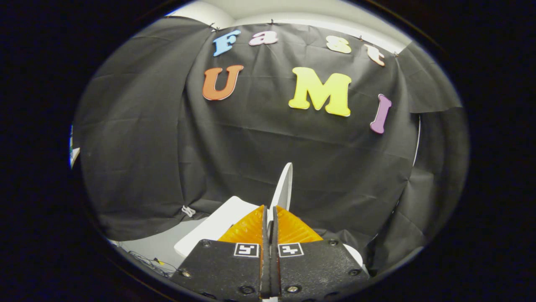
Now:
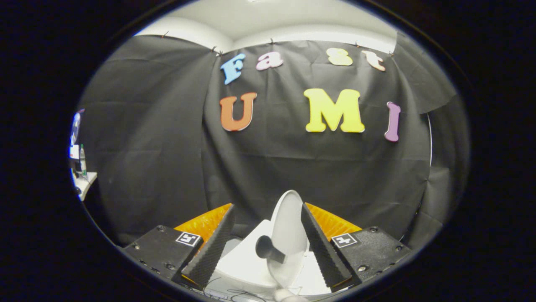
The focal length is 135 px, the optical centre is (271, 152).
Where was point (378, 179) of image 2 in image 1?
[357, 168]
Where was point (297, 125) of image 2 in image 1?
[280, 100]
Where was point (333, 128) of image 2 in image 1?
[317, 107]
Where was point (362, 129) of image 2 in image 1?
[347, 113]
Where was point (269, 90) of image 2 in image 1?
[257, 64]
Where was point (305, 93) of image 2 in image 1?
[294, 70]
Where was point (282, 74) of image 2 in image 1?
[274, 50]
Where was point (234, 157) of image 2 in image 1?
[210, 128]
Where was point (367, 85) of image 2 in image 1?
[361, 74]
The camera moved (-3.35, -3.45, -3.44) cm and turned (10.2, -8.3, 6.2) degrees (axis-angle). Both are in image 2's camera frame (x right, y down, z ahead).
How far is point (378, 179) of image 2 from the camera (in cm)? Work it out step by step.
Match in image 1: (357, 168)
Lens distortion: too large to triangulate
Depth ≈ 69.6 cm
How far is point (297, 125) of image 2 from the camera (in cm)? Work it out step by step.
Match in image 1: (280, 100)
Lens distortion: too large to triangulate
Depth ≈ 87.7 cm
